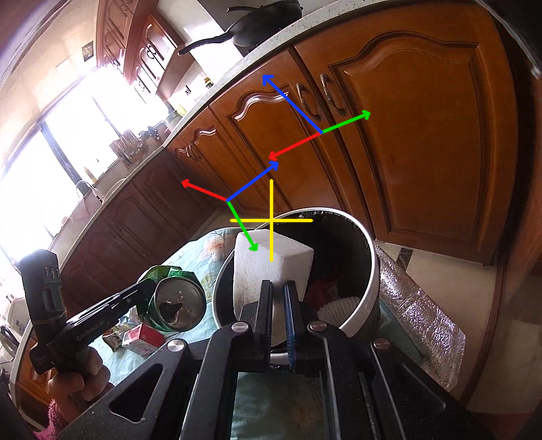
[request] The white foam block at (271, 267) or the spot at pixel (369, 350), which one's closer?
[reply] spot at pixel (369, 350)
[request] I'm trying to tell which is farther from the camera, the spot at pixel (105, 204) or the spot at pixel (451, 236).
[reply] spot at pixel (105, 204)
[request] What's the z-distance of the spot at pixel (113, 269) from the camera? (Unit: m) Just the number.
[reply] 1.23
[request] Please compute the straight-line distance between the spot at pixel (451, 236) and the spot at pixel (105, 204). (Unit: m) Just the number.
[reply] 1.87
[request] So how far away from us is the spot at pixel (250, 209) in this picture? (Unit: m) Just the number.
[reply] 1.24
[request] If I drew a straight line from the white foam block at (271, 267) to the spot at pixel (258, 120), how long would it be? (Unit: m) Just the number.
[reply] 0.62
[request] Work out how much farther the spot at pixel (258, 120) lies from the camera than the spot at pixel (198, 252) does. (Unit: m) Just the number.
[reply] 0.18
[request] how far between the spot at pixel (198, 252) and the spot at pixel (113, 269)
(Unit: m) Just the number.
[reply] 1.38
